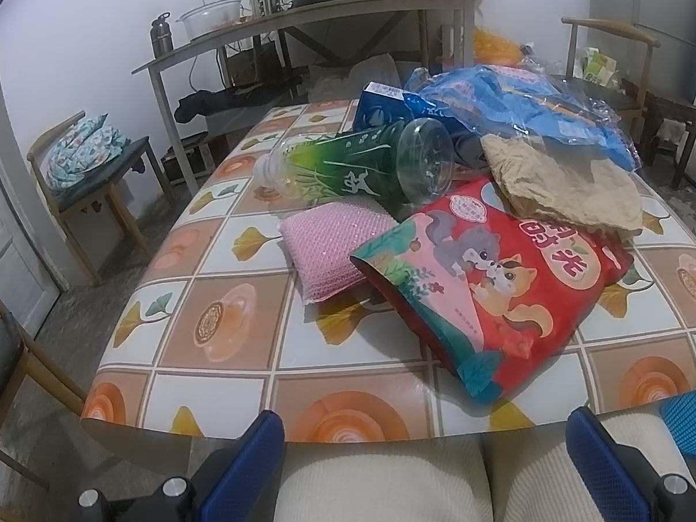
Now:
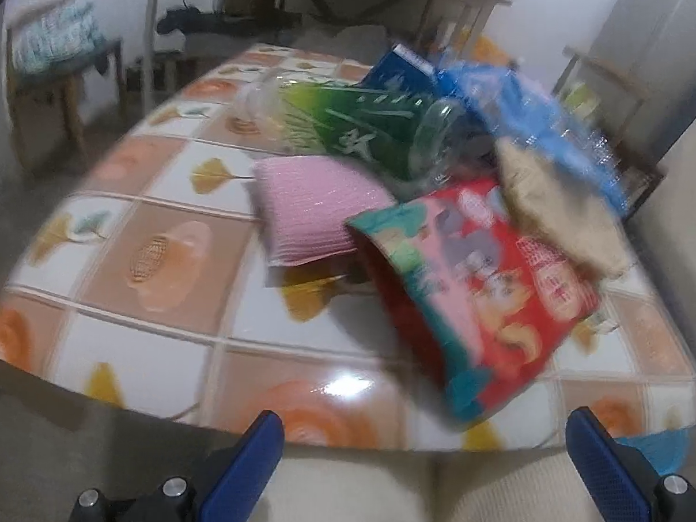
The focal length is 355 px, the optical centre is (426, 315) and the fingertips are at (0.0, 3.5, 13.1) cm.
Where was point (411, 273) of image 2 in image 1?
[404, 284]
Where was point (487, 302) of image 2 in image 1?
[489, 291]
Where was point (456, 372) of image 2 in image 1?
[460, 361]
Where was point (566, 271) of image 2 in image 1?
[580, 241]
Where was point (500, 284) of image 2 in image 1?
[501, 272]
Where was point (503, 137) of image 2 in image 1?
[486, 134]
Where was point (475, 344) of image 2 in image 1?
[477, 333]
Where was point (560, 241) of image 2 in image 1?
[565, 214]
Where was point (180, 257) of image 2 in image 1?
[234, 316]
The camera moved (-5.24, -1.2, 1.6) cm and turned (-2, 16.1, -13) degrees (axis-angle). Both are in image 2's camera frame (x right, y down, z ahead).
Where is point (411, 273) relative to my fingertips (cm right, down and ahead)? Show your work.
Same point in image 1: (404, 284)
Lens distortion: small
Without the rotation = (404, 284) rotated by (2, -16.1, 13) degrees = (310, 253)
Shift in x = 310 − 411 = -101 px
Pixels from centre = 310 − 426 = -116 px
Depth = (focal length × move right − pixels from centre × move ahead) ÷ shift = (355 × (-5.24) − (-116) × 1.6) ÷ (-101) = (-1860.2 − (-185.6)) ÷ (-101) = -1674.6 ÷ (-101) = 16.6 cm
Right of the camera = (x − centre x) × depth ÷ focal length = (411 − 426) × 16.6 ÷ 355 = -0.7 cm
Down from the camera = (y − centre y) × depth ÷ focal length = (273 − 315) × 16.6 ÷ 355 = -2.0 cm
From the fingertips = (right, down, depth) − fingertips = (-0.7, -2.0, 16.6) − (0.0, 3.5, 13.1) = (-0.7, -5.5, 3.5) cm
Between the fingers? no
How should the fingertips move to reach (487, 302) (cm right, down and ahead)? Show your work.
Same point in image 1: (489, 291)
Lens distortion: small
Without the rotation = (489, 291) rotated by (2, -16.1, 13) degrees = (394, 282)
Shift in x = 394 − 487 = -93 px
Pixels from centre = 394 − 426 = -32 px
Depth = (focal length × move right − pixels from centre × move ahead) ÷ shift = (355 × (-5.24) − (-32) × 1.6) ÷ (-93) = (-1860.2 − (-51.2)) ÷ (-93) = -1809 ÷ (-93) = 19.5 cm
Right of the camera = (x − centre x) × depth ÷ focal length = (487 − 426) × 19.5 ÷ 355 = 3.4 cm
Down from the camera = (y − centre y) × depth ÷ focal length = (302 − 315) × 19.5 ÷ 355 = -0.7 cm
From the fingertips = (right, down, depth) − fingertips = (3.4, -0.7, 19.5) − (0.0, 3.5, 13.1) = (3.4, -4.2, 6.4) cm
Between the fingers? no
